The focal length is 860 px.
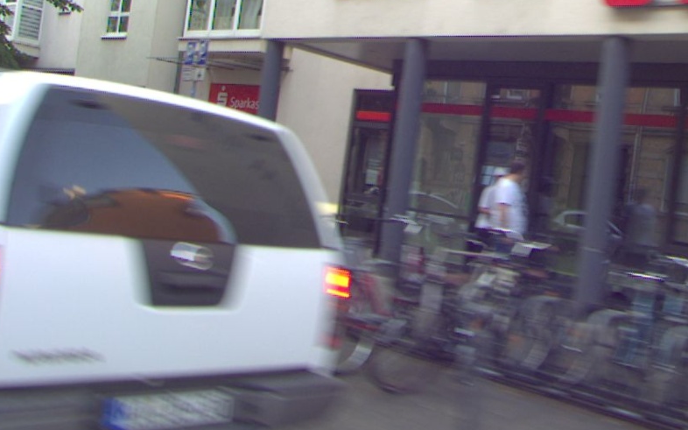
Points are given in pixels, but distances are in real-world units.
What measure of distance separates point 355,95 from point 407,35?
5.91 m

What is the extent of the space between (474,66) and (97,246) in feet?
34.4

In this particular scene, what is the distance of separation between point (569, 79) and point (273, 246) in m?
8.87

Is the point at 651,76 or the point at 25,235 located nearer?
the point at 25,235

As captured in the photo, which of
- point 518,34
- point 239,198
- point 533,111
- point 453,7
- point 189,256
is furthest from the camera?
point 533,111

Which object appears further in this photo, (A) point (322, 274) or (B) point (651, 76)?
(B) point (651, 76)

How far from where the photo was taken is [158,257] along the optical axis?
3379mm

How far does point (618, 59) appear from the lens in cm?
939

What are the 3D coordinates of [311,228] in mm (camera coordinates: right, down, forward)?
(-135, 54, 3964)

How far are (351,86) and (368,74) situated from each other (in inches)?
21.7

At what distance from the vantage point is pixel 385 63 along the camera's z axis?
1459 cm

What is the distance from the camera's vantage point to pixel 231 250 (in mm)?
3633

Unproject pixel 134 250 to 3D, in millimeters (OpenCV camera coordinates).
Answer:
(-755, 125, 3334)

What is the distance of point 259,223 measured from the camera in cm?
375

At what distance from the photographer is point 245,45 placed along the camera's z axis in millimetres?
18984

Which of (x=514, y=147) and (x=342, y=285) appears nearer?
(x=342, y=285)

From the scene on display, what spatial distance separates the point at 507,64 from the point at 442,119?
2592 millimetres

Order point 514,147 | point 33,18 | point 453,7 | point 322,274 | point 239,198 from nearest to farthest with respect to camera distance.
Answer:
point 322,274
point 239,198
point 453,7
point 514,147
point 33,18

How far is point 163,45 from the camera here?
865 inches

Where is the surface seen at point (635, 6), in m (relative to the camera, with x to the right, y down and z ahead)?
(3.21, -2.21, 9.08)

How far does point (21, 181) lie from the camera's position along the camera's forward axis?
316 cm

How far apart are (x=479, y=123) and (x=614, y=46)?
503cm

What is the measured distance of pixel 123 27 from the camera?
24.9m
